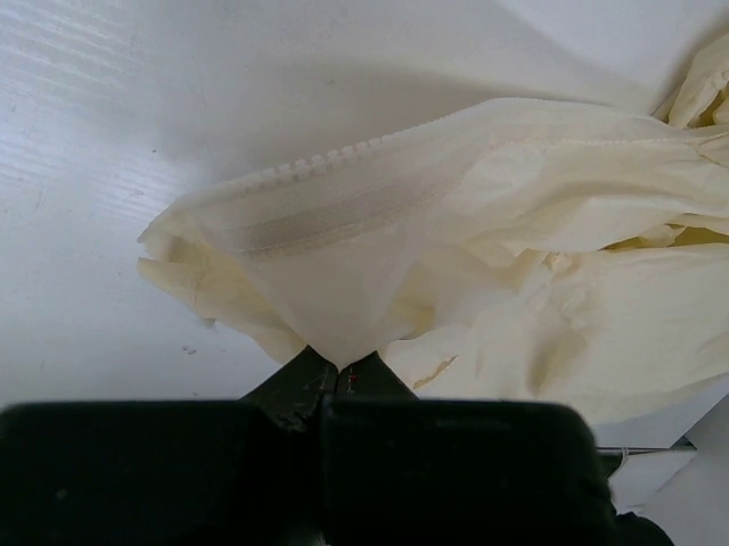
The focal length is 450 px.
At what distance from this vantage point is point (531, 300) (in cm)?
31.0

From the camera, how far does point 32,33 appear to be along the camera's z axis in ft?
0.560

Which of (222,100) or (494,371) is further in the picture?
(494,371)

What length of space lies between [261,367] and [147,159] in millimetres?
155

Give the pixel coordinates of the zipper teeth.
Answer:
(330,159)

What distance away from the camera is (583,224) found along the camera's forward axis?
26.5 cm

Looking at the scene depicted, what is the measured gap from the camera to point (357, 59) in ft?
0.706

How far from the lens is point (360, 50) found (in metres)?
0.213

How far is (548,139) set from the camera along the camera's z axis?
0.252 metres

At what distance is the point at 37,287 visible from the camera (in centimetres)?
22.5

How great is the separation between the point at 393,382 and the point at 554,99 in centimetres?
24.0

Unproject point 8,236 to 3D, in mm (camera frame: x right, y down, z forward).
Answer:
(-167, -19, 207)

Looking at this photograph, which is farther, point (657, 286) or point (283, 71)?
point (657, 286)

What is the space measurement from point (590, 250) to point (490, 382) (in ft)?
0.437

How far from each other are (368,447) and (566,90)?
288 millimetres

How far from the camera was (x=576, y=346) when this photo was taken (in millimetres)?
329

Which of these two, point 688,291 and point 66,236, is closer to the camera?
point 66,236

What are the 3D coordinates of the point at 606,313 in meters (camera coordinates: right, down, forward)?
(0.171, 0.025, 0.313)
